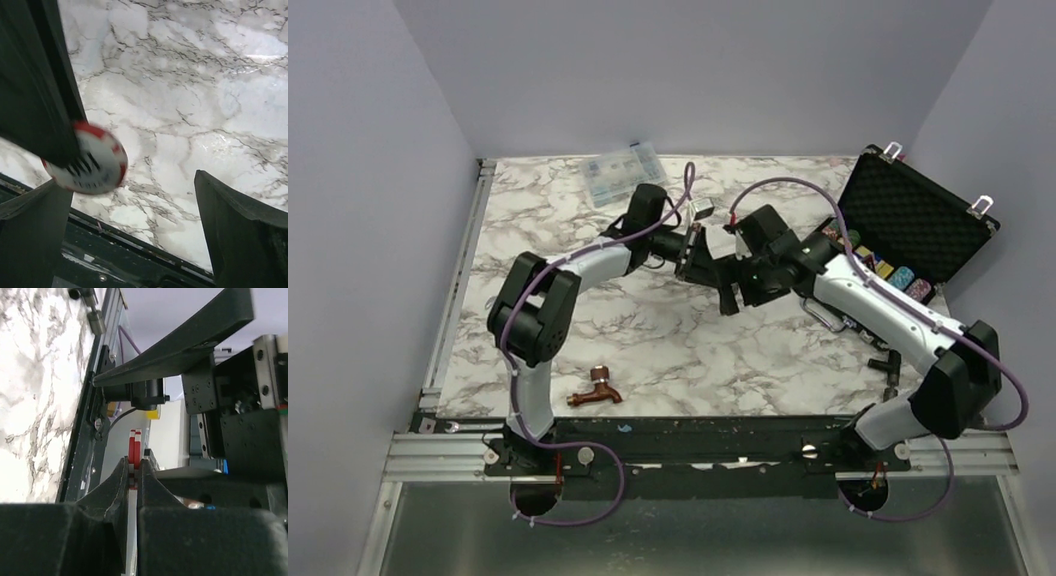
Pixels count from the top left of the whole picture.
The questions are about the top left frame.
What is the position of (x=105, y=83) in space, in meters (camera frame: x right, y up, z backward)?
(-0.043, 0.069, -0.269)

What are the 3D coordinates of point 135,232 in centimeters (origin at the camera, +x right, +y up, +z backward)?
(-1.3, -12.9, -34.3)

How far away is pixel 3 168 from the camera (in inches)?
13.23

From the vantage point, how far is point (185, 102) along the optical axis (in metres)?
0.263

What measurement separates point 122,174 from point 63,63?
0.168 feet

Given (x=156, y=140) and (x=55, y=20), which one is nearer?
(x=55, y=20)

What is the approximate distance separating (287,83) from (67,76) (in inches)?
9.25

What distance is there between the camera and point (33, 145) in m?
0.095

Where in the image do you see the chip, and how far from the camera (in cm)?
(89, 162), 10.2 cm

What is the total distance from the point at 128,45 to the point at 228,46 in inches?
4.02

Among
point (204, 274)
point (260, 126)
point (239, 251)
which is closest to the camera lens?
point (239, 251)

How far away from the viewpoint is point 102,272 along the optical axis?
0.381m

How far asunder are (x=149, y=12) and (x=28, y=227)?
22.4cm

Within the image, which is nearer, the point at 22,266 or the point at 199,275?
the point at 22,266

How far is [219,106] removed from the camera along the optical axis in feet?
0.850

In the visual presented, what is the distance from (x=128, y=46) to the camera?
0.250 m

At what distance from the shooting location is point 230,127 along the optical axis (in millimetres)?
266

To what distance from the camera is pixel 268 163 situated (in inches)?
10.82
